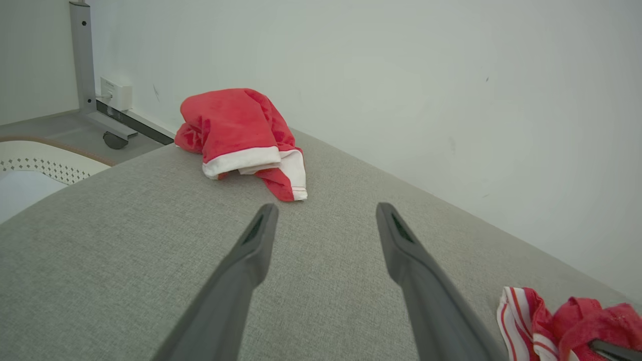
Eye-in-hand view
What depth would a depth sensor at the camera report for the spot at 457,239? -> 13.2 inches
If I drew a straight line from the spot at 457,239 to the spot at 344,320, how long would it be? -> 8.9 inches
i need the depth for the spot at 316,153 -> 16.4 inches
